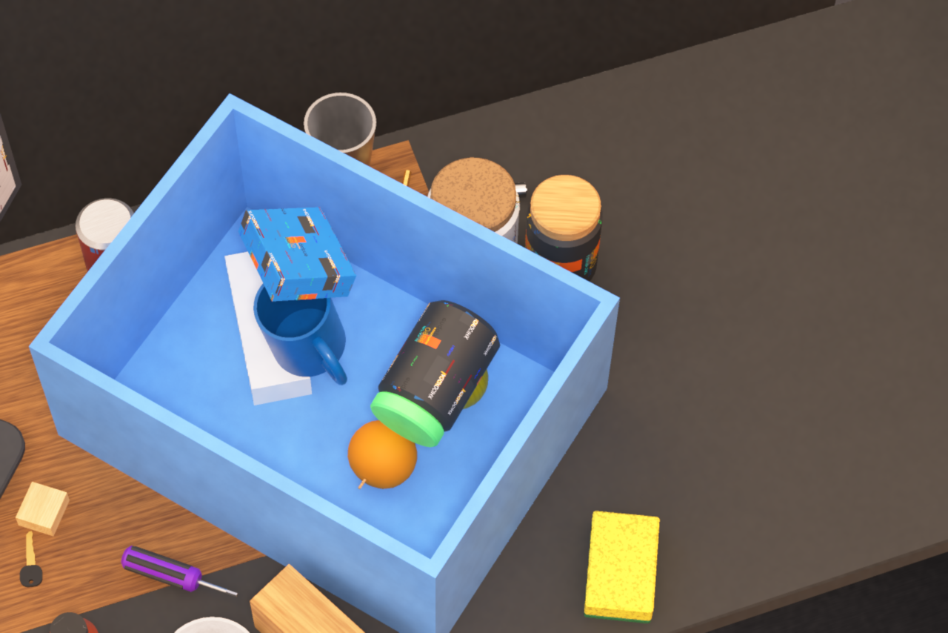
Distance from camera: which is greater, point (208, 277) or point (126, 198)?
Point (126, 198).

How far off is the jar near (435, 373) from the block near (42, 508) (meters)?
0.37 m.

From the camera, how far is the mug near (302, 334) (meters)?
2.06 m.

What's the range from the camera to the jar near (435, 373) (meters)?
1.95 m.

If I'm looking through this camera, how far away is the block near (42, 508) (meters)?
2.01 m.

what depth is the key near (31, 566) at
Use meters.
2.00 m.

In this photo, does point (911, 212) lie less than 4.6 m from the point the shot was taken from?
Yep.

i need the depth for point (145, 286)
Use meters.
2.05 m.

